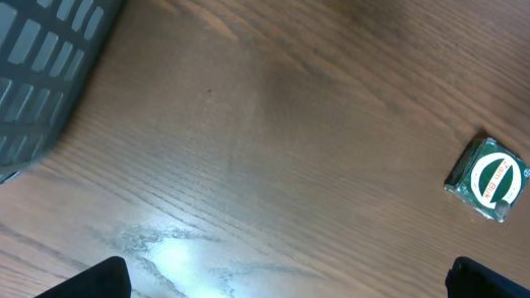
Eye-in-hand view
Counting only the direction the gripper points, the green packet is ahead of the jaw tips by 22cm.
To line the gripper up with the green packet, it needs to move 20cm right.
